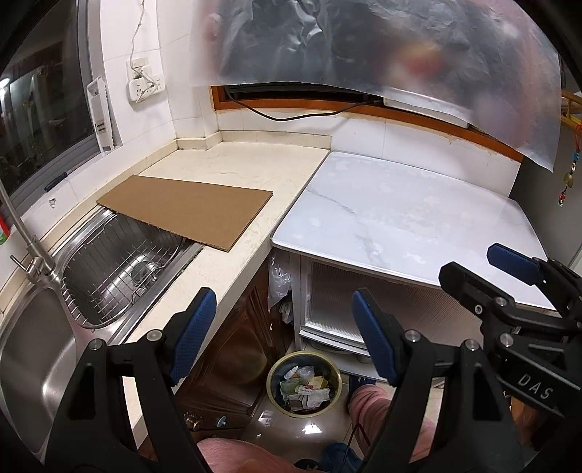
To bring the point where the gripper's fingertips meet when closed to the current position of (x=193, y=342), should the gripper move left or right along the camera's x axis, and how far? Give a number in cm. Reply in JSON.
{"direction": "left", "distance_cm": 3.9}

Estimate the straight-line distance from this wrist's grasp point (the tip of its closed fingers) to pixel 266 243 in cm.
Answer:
26.7

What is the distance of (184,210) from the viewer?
46.4 cm

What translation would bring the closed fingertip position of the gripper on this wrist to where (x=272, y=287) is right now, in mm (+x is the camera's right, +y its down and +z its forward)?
(-29, 80, 327)

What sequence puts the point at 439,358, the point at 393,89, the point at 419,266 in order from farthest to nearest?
the point at 393,89, the point at 419,266, the point at 439,358

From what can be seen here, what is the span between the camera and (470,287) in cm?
8.0

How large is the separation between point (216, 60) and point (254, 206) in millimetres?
597

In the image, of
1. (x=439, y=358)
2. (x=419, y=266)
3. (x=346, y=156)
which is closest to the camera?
(x=439, y=358)

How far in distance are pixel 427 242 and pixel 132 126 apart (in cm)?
102.8

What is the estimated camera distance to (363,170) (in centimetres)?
58.4

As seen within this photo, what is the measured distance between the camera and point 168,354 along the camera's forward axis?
6.4 cm

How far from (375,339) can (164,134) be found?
3.374 ft

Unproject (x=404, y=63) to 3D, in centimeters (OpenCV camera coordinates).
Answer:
(30.2, -43.3, 39.2)

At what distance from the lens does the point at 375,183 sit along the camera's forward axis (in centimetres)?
52.7

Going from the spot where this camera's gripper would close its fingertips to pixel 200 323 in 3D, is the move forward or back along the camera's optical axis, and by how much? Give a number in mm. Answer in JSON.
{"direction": "back", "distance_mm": 40}

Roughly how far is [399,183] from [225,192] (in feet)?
1.46

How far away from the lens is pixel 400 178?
0.55m

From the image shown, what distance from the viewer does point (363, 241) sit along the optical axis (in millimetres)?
375

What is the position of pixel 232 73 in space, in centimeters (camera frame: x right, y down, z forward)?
(-18.3, -54.0, 60.7)

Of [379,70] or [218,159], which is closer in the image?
[379,70]

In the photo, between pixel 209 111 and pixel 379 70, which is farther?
pixel 209 111

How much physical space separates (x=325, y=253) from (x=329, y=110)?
0.47 m

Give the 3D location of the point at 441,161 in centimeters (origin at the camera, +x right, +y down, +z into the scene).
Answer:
(45.7, -20.9, 52.4)

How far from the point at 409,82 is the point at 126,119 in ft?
3.17

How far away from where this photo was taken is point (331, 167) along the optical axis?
59.2cm

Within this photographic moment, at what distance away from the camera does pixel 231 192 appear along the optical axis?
1.672 ft

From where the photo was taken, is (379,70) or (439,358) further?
(379,70)
